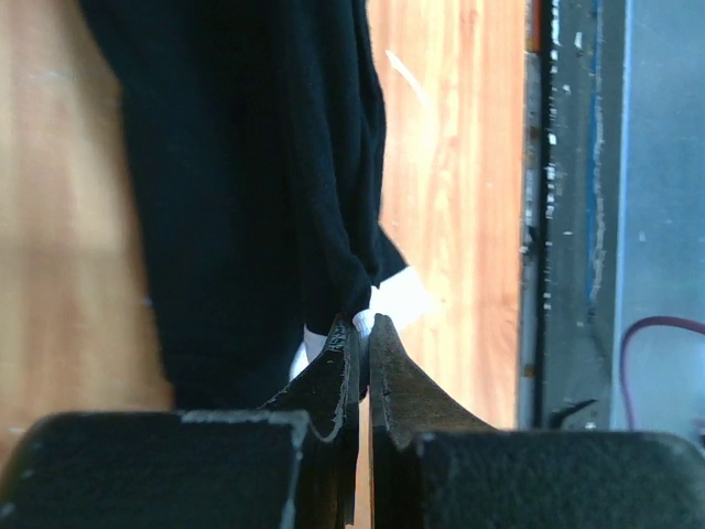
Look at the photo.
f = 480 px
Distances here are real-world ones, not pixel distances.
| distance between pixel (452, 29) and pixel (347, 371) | 23 centimetres. |
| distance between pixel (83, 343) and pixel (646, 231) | 48 centimetres. |
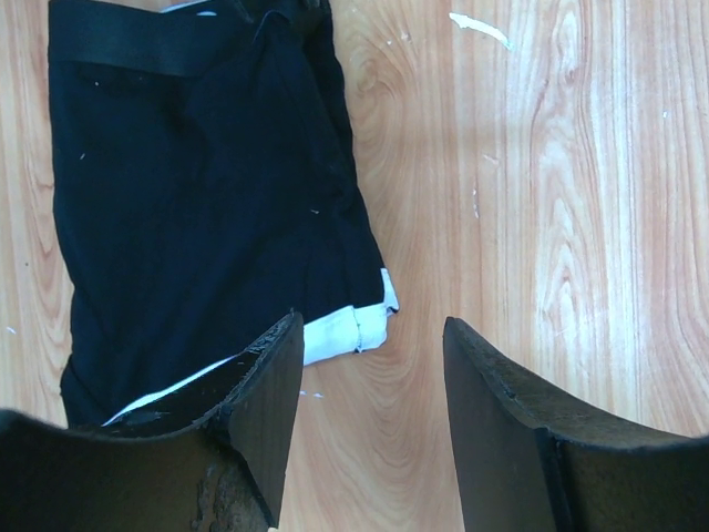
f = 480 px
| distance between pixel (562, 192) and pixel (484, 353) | 12 centimetres. |
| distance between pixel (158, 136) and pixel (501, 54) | 17 centimetres. |
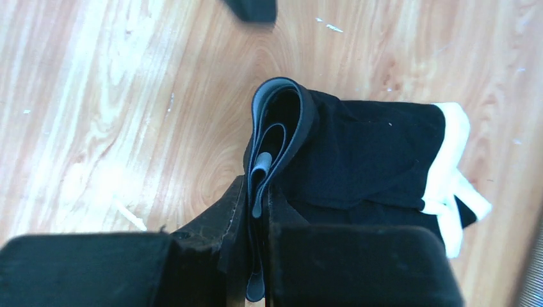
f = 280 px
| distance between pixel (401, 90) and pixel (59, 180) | 25 centimetres. |
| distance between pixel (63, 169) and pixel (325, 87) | 19 centimetres. |
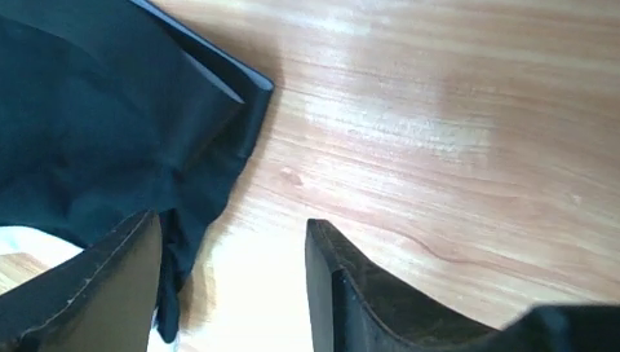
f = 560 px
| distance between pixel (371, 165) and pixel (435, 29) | 5 centimetres. |
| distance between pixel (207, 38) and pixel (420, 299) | 14 centimetres. |
